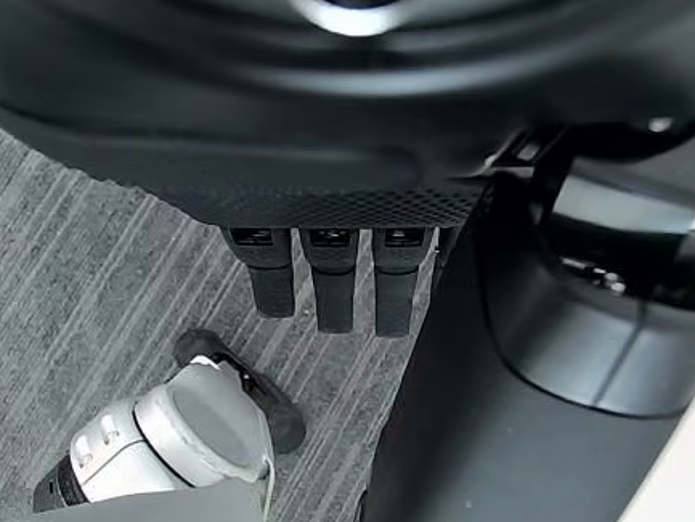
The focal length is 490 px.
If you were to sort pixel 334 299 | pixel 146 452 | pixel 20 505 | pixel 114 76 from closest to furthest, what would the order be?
1. pixel 114 76
2. pixel 334 299
3. pixel 146 452
4. pixel 20 505

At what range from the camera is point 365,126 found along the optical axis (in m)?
0.057

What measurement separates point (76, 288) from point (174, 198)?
1.576 feet

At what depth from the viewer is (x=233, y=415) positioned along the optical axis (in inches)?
12.32

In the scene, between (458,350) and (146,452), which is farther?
(146,452)

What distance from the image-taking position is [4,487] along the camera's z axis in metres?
0.487

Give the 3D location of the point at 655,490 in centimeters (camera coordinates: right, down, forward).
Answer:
(23.6, 17.5, 34.0)

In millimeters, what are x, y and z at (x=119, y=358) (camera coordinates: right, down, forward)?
(-238, 104, 517)

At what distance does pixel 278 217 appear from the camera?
0.110m

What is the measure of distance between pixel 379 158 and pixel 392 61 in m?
0.014

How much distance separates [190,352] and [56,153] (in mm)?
493

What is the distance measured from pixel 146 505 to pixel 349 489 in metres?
0.491

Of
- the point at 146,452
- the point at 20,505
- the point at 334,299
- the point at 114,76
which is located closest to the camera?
the point at 114,76

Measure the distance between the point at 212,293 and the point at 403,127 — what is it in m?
0.513

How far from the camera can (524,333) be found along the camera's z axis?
58 mm

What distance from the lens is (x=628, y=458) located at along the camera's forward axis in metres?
0.062

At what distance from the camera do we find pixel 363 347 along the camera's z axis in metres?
0.593

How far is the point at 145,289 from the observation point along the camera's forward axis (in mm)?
526

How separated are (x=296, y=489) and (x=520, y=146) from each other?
0.586 meters

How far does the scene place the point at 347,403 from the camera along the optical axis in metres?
0.586

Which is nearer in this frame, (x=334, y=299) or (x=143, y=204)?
(x=334, y=299)

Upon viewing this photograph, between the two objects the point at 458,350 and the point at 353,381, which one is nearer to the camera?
the point at 458,350

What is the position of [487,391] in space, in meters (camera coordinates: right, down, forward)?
(0.018, 0.017, 0.061)
